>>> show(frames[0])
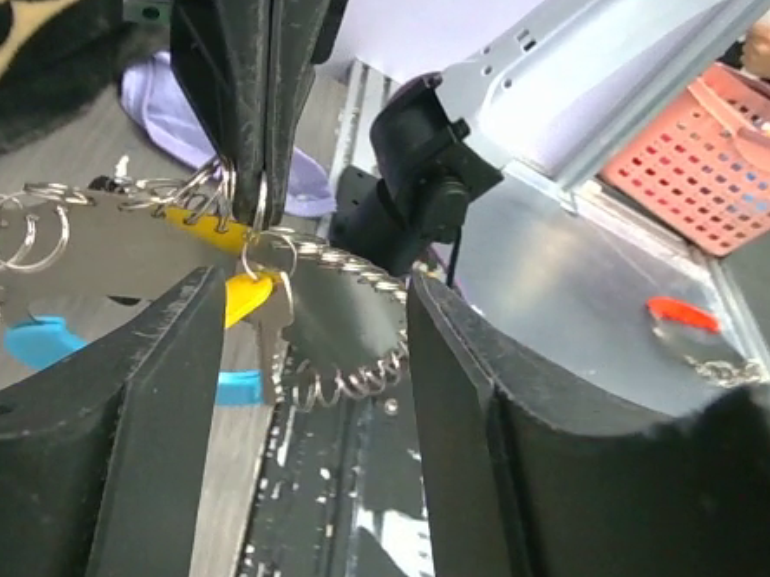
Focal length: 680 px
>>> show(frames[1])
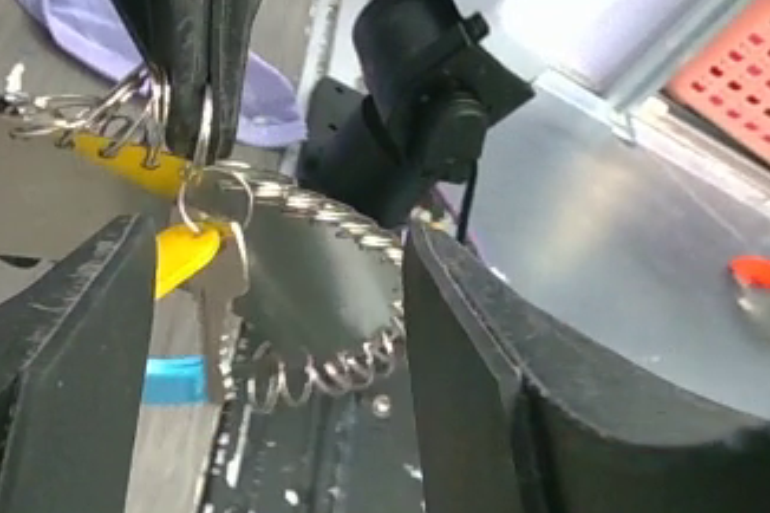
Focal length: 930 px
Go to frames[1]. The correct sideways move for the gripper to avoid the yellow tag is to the right.
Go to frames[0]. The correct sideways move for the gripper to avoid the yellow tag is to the right.
